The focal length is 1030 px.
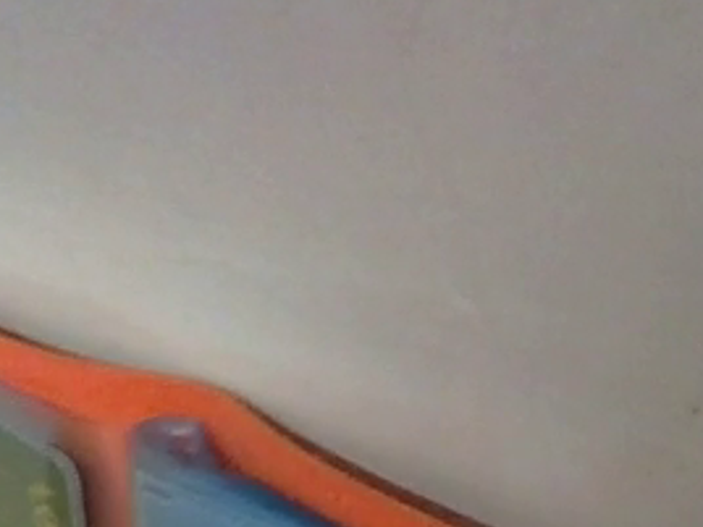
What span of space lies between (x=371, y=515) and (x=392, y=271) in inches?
1.01

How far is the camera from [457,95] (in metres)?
0.094

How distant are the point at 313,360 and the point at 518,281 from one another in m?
0.028

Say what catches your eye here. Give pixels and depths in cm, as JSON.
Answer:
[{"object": "orange holder", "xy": [410, 520], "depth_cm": 10.4}]

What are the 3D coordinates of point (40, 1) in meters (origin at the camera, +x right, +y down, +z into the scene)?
(-0.035, -0.029, 0.124)

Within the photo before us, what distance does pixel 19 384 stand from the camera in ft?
0.450

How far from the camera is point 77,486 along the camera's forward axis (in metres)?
0.130

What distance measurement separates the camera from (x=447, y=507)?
0.350 feet

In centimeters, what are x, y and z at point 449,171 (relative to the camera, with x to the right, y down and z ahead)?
(0.9, -0.8, 9.6)

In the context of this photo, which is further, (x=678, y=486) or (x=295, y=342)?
(x=295, y=342)

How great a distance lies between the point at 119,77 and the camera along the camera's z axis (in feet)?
0.393

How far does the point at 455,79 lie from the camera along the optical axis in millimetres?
94

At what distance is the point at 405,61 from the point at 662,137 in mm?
25

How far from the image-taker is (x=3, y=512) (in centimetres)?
14.1

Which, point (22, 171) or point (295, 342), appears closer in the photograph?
point (295, 342)

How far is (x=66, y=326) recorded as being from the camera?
138mm

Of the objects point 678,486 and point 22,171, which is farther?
point 22,171
